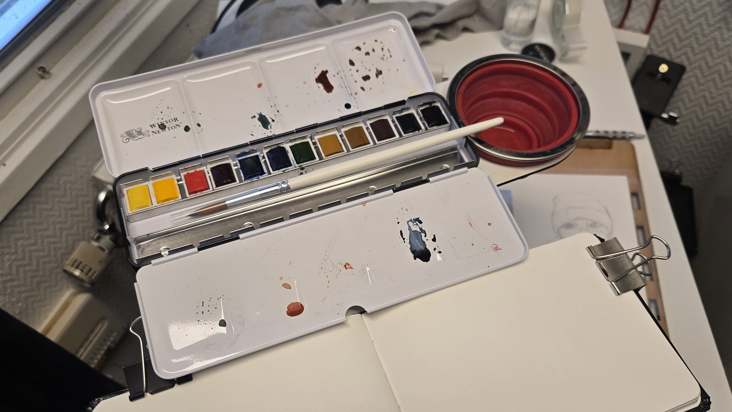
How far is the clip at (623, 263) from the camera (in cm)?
32.6
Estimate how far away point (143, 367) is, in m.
0.291
